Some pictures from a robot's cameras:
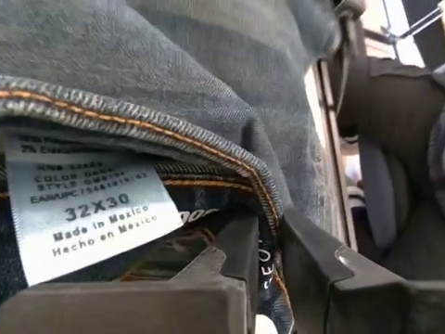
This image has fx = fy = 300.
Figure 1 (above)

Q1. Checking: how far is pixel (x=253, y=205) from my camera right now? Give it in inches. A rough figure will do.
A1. 4 inches

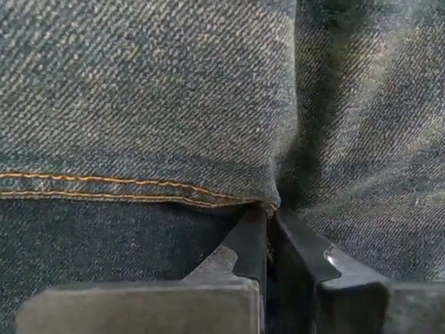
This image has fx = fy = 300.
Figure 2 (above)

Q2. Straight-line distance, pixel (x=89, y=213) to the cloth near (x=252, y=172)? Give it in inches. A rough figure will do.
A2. 2 inches

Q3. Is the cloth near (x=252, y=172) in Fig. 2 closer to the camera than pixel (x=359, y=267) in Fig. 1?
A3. no

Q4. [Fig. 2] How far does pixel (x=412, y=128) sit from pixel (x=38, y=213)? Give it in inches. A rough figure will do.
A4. 5 inches

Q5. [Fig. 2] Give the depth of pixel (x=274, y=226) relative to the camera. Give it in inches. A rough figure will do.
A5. 4 inches

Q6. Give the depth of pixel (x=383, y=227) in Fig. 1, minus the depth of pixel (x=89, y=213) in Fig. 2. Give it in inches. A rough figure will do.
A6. 24 inches

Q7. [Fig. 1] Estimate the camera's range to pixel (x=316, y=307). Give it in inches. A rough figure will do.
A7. 3 inches

